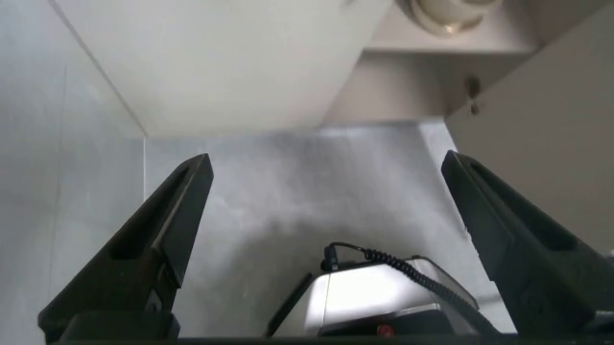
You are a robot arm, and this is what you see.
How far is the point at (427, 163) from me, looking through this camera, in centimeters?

approximately 93.4 cm

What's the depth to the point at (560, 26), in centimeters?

approximately 55.0 cm

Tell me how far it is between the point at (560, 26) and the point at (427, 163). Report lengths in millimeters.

approximately 457 mm

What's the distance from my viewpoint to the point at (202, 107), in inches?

approximately 22.9 in

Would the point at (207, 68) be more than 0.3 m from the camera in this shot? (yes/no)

yes

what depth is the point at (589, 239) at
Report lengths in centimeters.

approximately 58.9 cm

